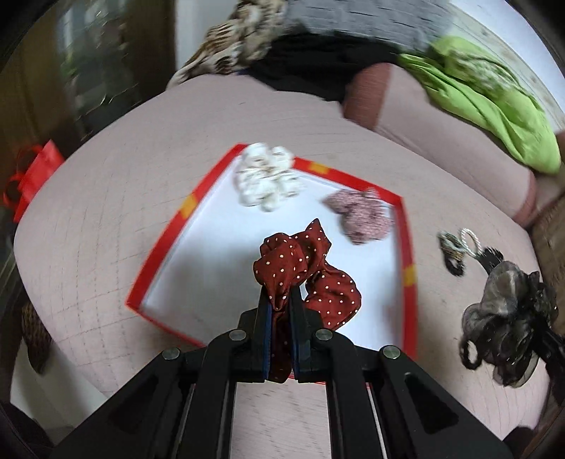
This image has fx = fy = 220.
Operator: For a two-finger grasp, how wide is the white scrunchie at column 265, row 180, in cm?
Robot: 7.5
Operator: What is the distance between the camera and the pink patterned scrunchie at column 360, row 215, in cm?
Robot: 24.4
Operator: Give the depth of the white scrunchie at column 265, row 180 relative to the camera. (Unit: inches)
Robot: 9.6
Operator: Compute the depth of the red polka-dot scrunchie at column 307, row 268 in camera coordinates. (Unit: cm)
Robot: 12.8
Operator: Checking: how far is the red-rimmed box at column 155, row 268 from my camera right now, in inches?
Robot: 7.3
